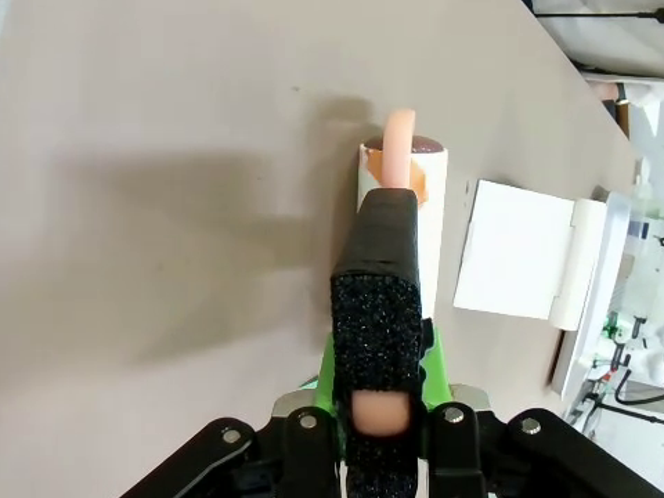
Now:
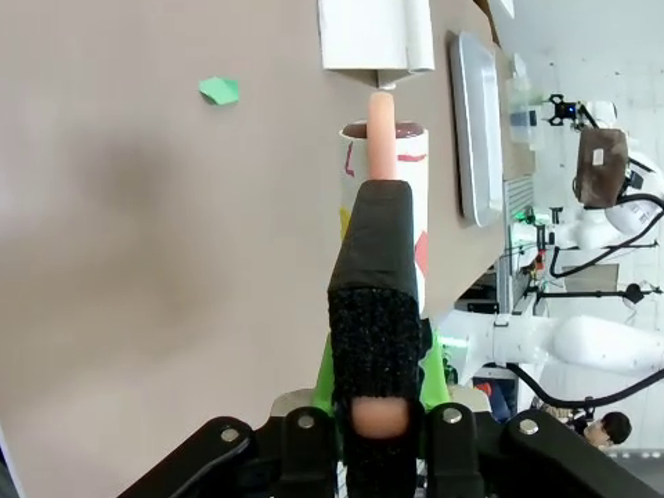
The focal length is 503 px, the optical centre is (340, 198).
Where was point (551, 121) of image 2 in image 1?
[662, 240]
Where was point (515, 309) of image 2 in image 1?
[569, 417]
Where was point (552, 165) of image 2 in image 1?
[648, 268]
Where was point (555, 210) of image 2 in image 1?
[638, 321]
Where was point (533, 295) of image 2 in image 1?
[591, 402]
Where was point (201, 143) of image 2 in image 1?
hidden
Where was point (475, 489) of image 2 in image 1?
on the gripper
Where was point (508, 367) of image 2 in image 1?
out of view
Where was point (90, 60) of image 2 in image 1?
[155, 407]
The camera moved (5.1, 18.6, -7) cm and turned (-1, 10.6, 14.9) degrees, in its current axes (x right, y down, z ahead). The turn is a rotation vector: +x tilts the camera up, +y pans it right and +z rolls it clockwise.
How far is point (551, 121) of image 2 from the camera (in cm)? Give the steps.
Match in image 1: (662, 240)
Lens distortion: too large to triangulate
Estimated depth ~ 215.2 cm
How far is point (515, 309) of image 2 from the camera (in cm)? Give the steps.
Match in image 1: (569, 417)
Lens distortion: too large to triangulate
Estimated depth ~ 226.7 cm
